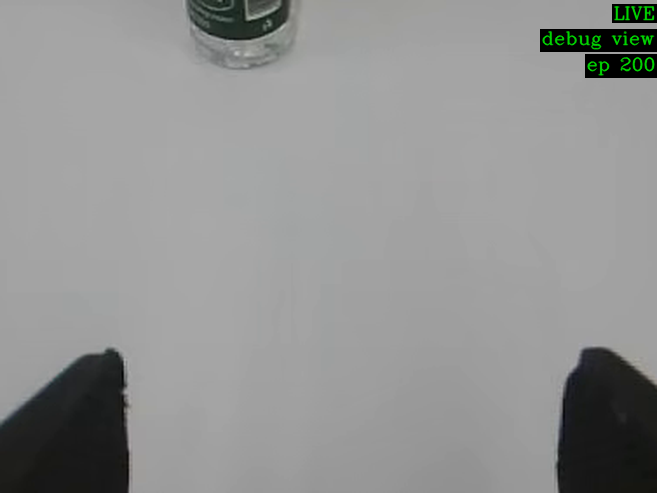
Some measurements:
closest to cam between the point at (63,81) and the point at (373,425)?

the point at (373,425)

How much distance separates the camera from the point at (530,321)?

37.5 cm

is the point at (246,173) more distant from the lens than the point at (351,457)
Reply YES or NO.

YES

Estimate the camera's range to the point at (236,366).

36.2 cm

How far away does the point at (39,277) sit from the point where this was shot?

38.5 cm

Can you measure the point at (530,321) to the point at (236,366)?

12.9 cm

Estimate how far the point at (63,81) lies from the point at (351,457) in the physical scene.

24.9 cm

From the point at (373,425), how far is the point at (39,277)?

16.2 cm

